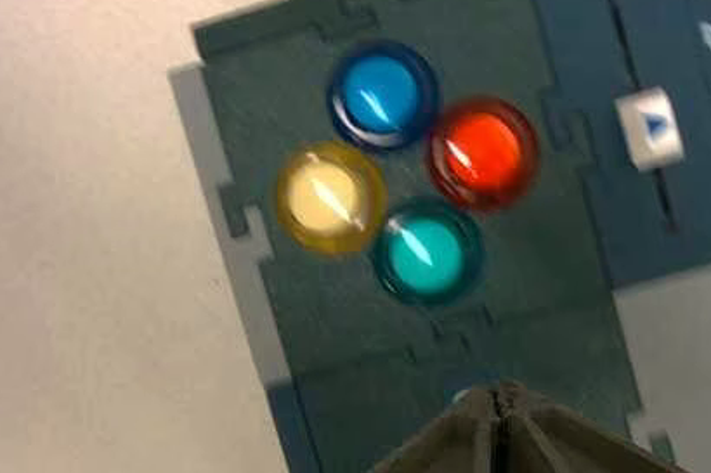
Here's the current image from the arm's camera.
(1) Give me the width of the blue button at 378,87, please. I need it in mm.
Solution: 22
